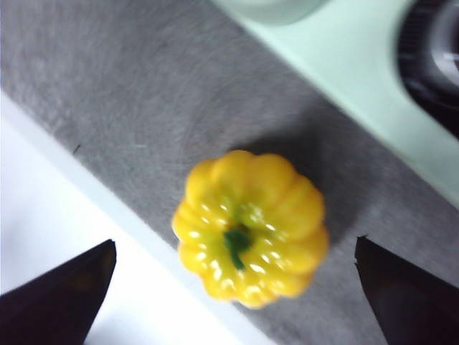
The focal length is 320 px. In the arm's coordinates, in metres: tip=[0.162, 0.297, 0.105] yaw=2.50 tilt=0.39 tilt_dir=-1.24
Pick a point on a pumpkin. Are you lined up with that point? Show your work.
Pumpkin: pixel (250, 226)
Going straight down, the gripper lands at: (256, 226)
Gap right in the image ≈ -0.003 m
Gap up in the image ≈ -0.001 m
Image right, in the arm's axes = (cos(yaw), sin(yaw)) = (cos(2.50), sin(2.50)) = (-0.801, 0.598)
Image up, in the arm's axes = (-sin(yaw), cos(yaw)) = (-0.598, -0.801)
Move = gap right × image right + gap up × image up = -0.003 × (-0.801, 0.598) + (-0.001) × (-0.598, -0.801) = (0.003, -0.001) m
Goal = tip + move = (0.162, 0.297) + (0.003, -0.001) = (0.165, 0.296) m
Length of the move = √(0.003² + (-0.001)²) = 0.003 m
Lined up (within 0.02 m)? 0.003 < 0.02, so yes
